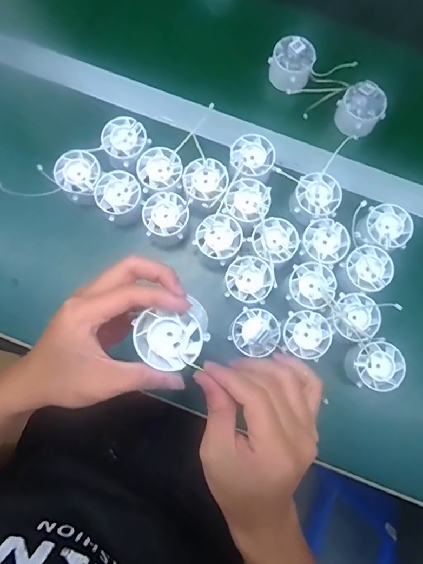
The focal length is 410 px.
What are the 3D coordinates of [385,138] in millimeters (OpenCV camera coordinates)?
(318, -262, 744)

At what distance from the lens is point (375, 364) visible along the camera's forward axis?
41.8 centimetres

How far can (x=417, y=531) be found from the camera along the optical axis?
62.3cm

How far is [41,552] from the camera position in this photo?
0.935 ft

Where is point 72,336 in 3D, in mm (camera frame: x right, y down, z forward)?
(-97, 38, 285)

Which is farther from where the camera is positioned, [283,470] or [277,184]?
[277,184]

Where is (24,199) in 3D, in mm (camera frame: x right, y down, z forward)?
(-246, -108, 537)

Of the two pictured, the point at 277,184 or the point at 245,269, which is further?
the point at 277,184

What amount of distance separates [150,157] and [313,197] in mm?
184

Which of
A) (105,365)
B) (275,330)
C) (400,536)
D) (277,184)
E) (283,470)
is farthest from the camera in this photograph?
(400,536)

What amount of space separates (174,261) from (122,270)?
0.568ft

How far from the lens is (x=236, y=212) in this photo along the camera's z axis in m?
0.447

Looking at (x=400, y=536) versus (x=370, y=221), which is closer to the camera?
(x=370, y=221)

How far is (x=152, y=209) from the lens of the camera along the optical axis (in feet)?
1.434

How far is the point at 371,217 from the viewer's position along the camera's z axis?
0.442 metres

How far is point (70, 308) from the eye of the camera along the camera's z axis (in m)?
0.282

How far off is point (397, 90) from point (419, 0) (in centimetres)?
13.0

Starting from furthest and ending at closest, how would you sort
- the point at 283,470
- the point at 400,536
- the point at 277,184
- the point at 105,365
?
1. the point at 400,536
2. the point at 277,184
3. the point at 105,365
4. the point at 283,470

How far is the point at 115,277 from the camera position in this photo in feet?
0.976

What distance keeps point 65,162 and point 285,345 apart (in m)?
0.305

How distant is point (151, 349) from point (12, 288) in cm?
33.3

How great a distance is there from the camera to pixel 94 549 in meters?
0.311
